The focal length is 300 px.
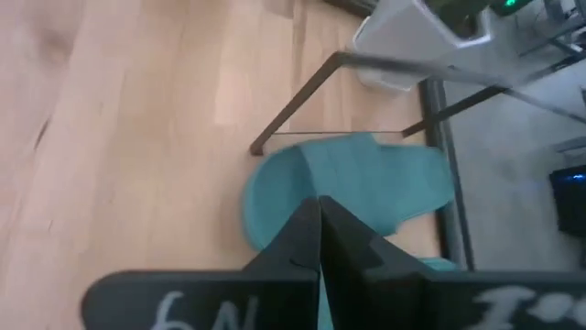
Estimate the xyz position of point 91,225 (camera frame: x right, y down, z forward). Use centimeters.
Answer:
(-17.5, 5.4, 25.8)

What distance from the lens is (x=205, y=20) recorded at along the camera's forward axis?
358 mm

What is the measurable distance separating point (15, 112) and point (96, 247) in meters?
0.135

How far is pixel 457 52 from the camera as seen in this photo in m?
0.350

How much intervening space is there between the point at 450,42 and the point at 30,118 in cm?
42.8

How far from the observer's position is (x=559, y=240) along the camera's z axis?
6.665 ft

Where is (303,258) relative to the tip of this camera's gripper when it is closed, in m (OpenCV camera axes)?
(-0.008, 0.002, -0.045)

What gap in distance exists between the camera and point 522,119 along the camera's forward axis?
2246mm

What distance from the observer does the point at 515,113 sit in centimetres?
223.1

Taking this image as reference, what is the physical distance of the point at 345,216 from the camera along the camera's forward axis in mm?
86

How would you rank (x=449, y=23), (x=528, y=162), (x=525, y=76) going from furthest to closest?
(x=525, y=76)
(x=528, y=162)
(x=449, y=23)

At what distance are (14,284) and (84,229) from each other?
57mm

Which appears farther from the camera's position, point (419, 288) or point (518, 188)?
point (518, 188)

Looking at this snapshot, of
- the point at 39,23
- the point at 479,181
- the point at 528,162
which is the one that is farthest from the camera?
the point at 528,162

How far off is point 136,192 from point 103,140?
0.057 meters

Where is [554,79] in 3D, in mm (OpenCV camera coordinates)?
(2323, -744, 2638)

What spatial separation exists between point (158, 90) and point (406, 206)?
11.47 inches

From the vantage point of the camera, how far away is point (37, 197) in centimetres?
24.7

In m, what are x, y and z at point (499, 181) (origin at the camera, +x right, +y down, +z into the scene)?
(1.337, 0.115, 1.924)

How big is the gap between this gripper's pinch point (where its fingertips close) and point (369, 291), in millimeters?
55

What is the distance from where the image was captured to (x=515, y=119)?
86.92 inches

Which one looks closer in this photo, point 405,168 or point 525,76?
point 405,168

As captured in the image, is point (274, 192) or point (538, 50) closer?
point (274, 192)

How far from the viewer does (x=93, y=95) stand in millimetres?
285

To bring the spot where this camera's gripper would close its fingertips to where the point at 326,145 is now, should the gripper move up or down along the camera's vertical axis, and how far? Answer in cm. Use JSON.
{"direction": "up", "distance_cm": 3.4}

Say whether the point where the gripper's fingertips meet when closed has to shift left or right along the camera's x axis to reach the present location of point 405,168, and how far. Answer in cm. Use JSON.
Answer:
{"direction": "right", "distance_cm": 11.5}
